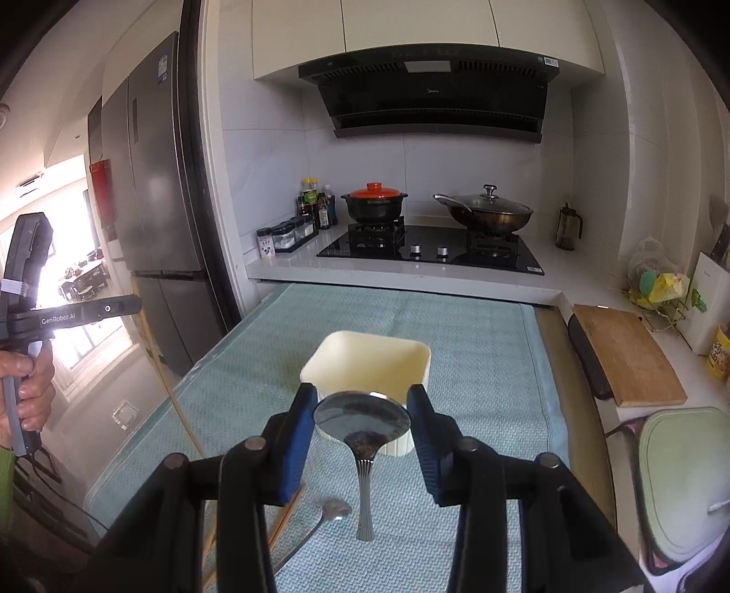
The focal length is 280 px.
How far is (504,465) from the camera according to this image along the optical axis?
0.068 m

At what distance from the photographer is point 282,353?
0.611 meters

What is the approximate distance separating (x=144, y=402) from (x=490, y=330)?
2.272 m

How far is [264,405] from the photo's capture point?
0.481 m

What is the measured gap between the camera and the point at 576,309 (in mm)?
526

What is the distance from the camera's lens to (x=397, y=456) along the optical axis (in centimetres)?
37.9

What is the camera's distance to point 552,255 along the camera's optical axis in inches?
33.70

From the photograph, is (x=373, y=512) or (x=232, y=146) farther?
(x=232, y=146)

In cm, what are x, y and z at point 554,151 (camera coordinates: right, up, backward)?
(84.3, 71.6, -84.2)

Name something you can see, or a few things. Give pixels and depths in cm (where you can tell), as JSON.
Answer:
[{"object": "red-lidded pot", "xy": [374, 203], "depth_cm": 93.5}, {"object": "wooden cutting board", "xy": [625, 351]}, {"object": "stove", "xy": [434, 251], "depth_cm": 89.3}, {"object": "green board", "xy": [685, 479]}, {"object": "metal spoon", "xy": [361, 420], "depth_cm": 11.2}, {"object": "container", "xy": [370, 361], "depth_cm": 44.7}]

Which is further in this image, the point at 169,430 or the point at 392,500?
the point at 169,430

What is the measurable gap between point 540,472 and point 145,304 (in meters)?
1.850

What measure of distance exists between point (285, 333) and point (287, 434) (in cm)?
61.2

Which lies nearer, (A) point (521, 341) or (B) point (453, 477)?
(B) point (453, 477)

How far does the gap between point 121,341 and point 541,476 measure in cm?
322.5

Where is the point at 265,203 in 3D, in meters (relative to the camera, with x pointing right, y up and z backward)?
(-0.376, 0.443, -1.003)

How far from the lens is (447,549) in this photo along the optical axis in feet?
0.799

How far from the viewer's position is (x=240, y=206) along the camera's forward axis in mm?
872
